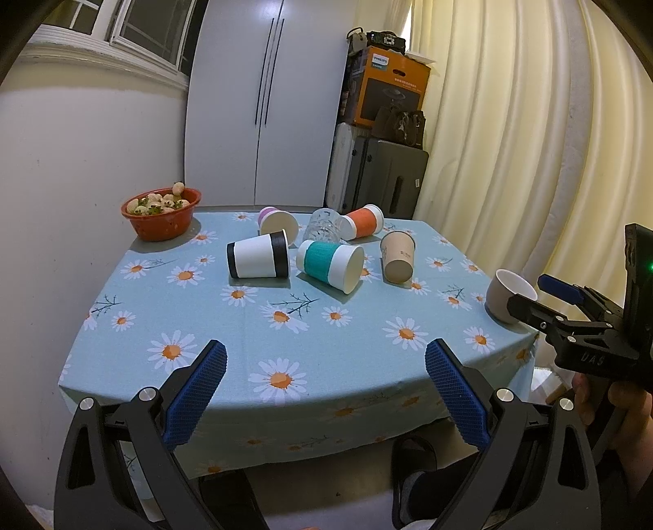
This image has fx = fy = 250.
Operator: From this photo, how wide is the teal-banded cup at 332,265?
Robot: 2.4 inches
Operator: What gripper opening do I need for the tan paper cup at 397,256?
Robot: 2.3 inches
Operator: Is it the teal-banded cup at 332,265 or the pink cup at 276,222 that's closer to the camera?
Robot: the teal-banded cup
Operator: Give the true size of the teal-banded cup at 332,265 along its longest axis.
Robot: 4.1 inches
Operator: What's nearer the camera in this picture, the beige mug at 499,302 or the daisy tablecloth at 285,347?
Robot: the daisy tablecloth
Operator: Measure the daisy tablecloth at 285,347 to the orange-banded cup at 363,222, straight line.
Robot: 13.5 inches
